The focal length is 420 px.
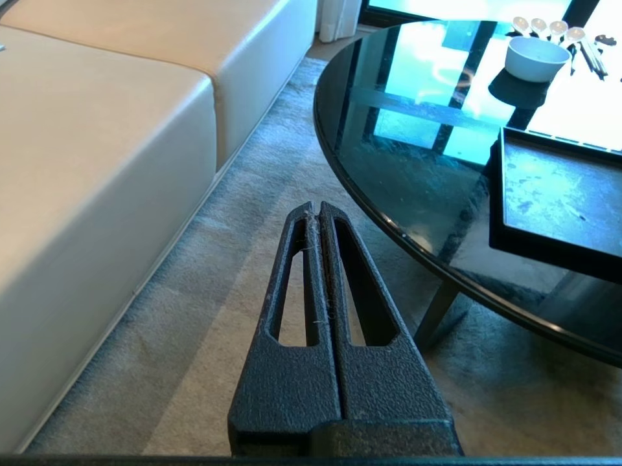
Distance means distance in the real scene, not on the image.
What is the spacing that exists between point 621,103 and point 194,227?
979 mm

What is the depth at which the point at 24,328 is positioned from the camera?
496 mm

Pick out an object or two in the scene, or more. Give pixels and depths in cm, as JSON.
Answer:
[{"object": "grey carpet", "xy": [229, 259], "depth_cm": 106.1}]

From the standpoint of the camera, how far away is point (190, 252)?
106.3 cm

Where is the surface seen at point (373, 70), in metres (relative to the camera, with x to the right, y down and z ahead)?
(0.123, -0.323, 0.862)

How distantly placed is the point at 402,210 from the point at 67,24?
0.882 m

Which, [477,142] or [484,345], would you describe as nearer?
[477,142]

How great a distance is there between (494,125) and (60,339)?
77.7cm

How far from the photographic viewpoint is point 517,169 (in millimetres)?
647

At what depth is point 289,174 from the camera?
4.334 ft

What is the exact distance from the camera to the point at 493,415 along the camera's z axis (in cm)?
84.3

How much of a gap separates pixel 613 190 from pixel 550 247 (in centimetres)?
18.3

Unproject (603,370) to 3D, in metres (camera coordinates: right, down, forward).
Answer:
(0.620, 0.294, 0.938)

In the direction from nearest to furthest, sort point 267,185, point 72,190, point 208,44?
point 72,190
point 208,44
point 267,185

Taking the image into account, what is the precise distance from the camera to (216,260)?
105.6 centimetres

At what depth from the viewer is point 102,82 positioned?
75.5 centimetres

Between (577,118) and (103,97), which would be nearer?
(103,97)

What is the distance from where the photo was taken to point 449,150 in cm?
69.1
